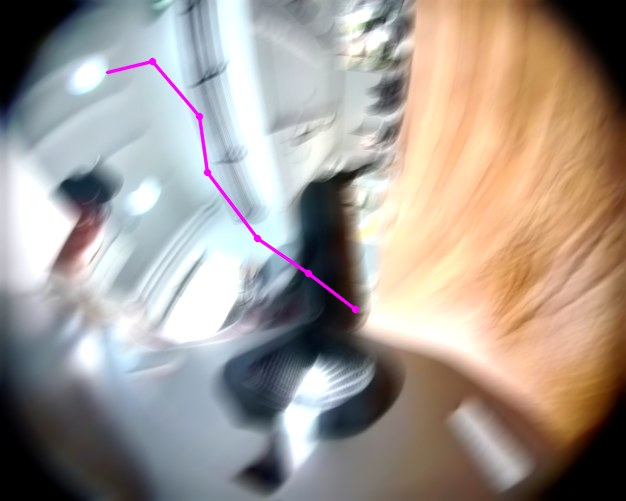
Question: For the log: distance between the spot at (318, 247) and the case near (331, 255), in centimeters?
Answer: 1.2 centimetres

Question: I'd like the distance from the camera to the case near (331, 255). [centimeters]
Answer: 11.7 centimetres

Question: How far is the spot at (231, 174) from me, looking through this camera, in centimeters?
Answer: 267.9 centimetres

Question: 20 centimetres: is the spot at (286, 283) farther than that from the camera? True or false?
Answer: False

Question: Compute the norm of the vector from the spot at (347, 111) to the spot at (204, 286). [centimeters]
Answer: 674.8 centimetres

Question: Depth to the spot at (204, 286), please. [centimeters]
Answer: 288.9 centimetres

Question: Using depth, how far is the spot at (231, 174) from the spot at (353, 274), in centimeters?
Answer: 348.1 centimetres

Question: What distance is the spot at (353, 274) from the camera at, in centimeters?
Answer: 11.9 centimetres

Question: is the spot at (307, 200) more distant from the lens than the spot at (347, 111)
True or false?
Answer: False

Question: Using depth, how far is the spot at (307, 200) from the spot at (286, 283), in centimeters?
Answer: 8.1 centimetres

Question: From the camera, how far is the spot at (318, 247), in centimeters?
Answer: 11.8 centimetres

